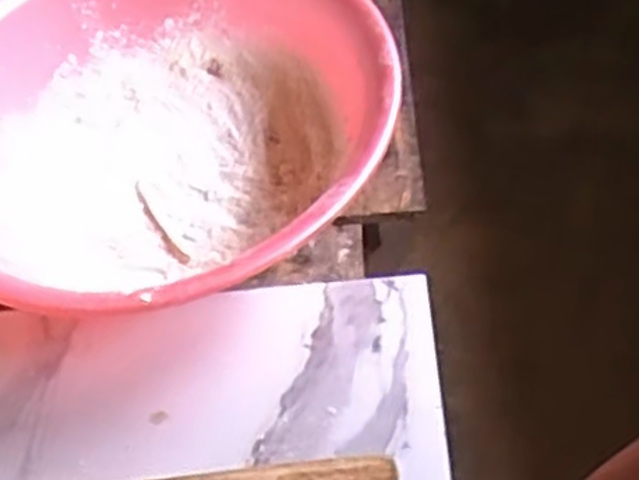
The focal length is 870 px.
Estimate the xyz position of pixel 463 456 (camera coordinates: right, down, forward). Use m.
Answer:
(0.244, 0.363, 1.483)

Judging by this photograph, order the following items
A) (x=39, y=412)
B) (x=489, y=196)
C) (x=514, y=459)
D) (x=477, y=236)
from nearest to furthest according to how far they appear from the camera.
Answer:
(x=39, y=412) < (x=514, y=459) < (x=477, y=236) < (x=489, y=196)

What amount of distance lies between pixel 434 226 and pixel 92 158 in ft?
3.367

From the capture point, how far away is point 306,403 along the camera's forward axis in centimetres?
69.7

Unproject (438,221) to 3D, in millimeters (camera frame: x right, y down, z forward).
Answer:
(245, -39, 1770)

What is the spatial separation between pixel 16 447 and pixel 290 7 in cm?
46.0

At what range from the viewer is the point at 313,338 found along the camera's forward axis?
2.376ft

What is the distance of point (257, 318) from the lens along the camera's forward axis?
2.437 ft

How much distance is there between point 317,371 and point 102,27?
42.3cm

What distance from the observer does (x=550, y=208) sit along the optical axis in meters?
1.991

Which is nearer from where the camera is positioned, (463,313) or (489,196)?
(463,313)

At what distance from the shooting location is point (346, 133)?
0.781 meters

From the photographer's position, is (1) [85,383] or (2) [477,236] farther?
(2) [477,236]

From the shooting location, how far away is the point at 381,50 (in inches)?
29.70

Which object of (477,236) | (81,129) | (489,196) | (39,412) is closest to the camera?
(39,412)

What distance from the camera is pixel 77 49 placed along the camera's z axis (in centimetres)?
88.2

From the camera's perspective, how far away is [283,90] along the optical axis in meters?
0.870

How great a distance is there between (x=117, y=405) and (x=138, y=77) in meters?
0.351

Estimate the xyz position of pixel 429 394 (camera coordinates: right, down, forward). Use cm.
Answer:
(8.7, 12.1, 69.3)

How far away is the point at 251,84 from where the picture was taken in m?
0.885

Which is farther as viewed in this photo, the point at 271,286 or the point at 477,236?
the point at 477,236

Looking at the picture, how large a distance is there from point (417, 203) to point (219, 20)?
284mm

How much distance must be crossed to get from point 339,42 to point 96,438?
406 millimetres
